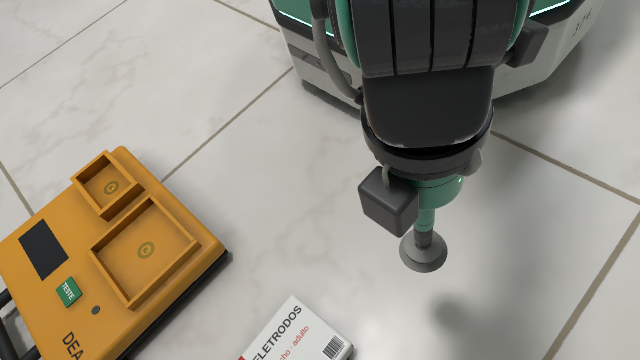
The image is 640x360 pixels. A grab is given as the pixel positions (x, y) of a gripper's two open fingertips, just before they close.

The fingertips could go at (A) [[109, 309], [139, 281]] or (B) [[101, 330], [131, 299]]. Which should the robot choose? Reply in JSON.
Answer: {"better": "A", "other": "off_balance"}

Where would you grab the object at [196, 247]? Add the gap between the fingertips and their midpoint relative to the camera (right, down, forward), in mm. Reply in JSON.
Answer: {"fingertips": [[99, 283], [120, 267]], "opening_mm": 34, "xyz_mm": [-290, 132, 556]}

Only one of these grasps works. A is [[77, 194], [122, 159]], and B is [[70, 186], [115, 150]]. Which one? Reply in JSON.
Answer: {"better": "A", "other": "off_balance"}

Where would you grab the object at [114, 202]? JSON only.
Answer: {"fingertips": [[85, 205], [131, 166]]}

